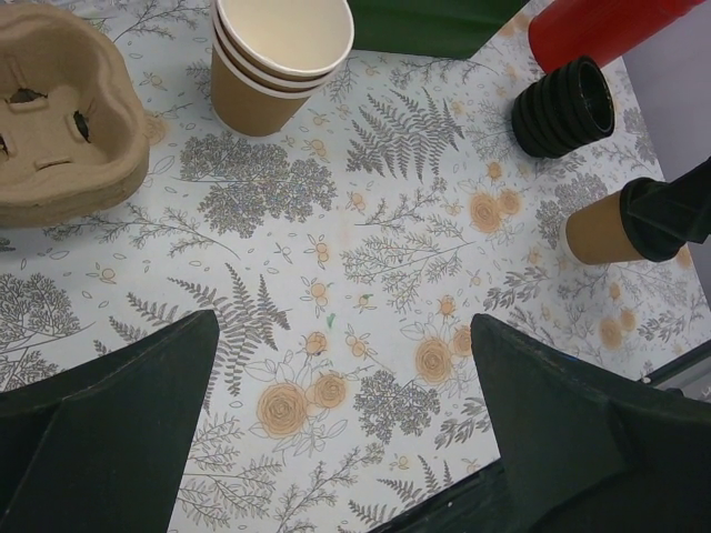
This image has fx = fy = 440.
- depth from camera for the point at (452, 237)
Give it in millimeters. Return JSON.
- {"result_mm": 439}
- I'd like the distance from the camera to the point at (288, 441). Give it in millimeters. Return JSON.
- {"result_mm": 330}
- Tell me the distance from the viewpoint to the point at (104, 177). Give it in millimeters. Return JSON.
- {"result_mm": 236}
